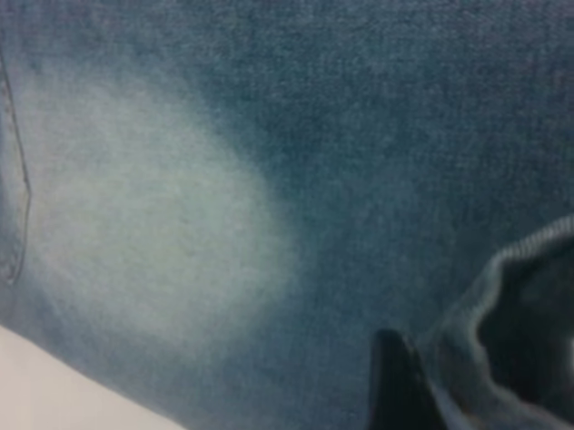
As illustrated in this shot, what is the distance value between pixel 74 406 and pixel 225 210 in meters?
0.147

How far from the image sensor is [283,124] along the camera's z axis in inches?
6.72

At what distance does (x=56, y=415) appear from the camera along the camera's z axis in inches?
10.84

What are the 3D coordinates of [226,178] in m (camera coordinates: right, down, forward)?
(-0.020, -0.012, 0.184)

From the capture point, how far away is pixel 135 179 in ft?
0.669

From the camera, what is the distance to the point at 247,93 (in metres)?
0.173

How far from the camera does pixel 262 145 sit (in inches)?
6.90

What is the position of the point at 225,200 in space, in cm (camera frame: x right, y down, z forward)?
(-2.1, -0.5, 18.5)

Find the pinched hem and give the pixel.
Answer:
(479, 305)

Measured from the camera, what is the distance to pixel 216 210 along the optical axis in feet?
0.615

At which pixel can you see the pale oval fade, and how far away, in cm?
[151, 225], 20.3 cm

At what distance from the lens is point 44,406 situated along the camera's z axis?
280 millimetres

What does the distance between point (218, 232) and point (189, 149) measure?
0.030m

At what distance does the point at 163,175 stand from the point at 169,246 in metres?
0.026

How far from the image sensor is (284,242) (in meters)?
0.177
